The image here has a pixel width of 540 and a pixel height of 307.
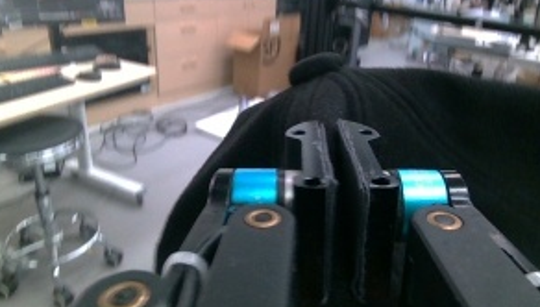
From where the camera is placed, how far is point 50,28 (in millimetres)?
1773

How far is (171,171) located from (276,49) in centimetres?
150.2

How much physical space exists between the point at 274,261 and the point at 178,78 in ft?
10.72

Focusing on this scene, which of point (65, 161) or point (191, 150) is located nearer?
point (65, 161)

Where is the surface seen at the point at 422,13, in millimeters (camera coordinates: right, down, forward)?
(506, -463, 1284)

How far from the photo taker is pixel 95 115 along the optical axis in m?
2.74

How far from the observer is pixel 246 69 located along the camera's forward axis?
330.5cm

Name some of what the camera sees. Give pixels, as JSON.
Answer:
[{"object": "black hat", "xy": [498, 145]}]

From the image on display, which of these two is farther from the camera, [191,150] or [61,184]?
[191,150]

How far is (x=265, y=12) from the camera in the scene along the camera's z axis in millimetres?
3646

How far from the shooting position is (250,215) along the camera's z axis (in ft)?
0.24

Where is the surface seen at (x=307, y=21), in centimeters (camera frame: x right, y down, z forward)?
(15.1, -52.2, 155.5)

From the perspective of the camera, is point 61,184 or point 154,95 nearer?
point 61,184

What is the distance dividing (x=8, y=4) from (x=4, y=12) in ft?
0.10

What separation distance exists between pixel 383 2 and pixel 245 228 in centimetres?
146.1

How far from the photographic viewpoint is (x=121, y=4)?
1876mm

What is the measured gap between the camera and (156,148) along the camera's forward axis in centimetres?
252.4

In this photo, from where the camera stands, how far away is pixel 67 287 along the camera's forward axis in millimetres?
1465
